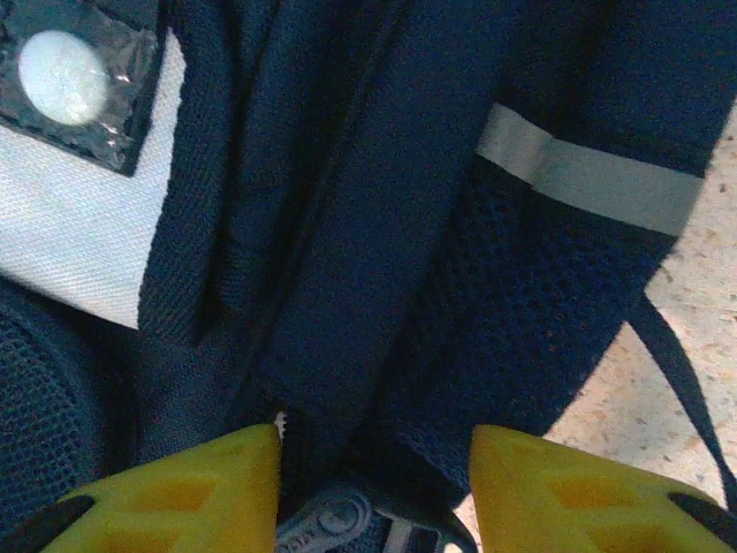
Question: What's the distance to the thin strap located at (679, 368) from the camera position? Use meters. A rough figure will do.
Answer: It's 0.12 m away.

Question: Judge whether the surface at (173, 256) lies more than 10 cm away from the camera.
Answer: No.

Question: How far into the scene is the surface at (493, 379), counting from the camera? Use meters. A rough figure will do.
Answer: About 0.09 m from the camera.

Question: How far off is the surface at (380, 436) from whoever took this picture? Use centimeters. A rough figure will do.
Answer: Looks like 10 cm.

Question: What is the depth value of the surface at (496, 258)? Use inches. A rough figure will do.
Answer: The depth is 4 in.

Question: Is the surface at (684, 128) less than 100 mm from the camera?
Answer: Yes.

